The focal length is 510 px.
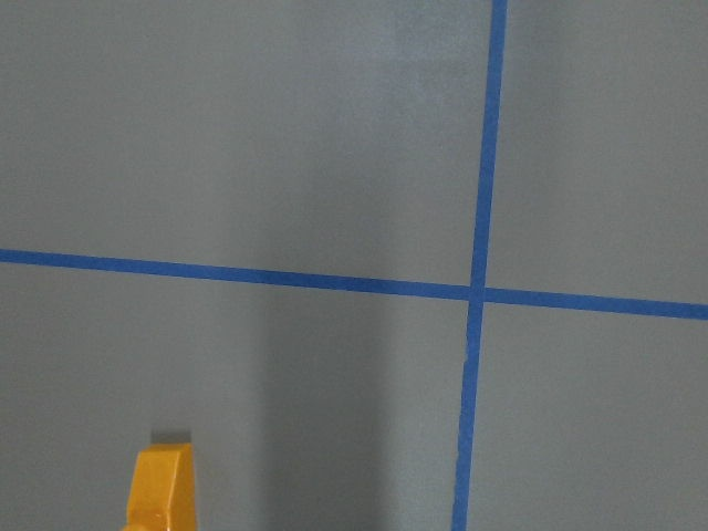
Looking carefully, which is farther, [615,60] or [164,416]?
[164,416]

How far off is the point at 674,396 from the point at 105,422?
0.398 metres

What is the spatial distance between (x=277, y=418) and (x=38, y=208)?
242 mm

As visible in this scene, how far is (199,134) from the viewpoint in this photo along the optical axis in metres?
0.375

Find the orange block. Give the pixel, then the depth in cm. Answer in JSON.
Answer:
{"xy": [162, 489], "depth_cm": 34.1}

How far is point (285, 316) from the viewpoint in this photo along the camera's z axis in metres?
0.365

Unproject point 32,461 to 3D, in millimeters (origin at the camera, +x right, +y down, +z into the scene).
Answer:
(-245, 150, 386)

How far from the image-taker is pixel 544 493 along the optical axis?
0.342m

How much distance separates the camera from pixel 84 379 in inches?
15.07

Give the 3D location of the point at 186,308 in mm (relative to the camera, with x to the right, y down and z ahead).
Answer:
(-124, 32, 374)

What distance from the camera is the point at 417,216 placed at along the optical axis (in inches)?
13.98

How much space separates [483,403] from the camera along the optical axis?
34.8 centimetres

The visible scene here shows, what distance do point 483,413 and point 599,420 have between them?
7.5 centimetres

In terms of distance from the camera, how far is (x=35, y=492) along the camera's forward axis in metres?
0.385

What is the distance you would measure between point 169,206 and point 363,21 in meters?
0.193

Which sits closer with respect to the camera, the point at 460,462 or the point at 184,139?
the point at 460,462

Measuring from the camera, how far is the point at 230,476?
0.368m

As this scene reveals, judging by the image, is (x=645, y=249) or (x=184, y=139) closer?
(x=645, y=249)
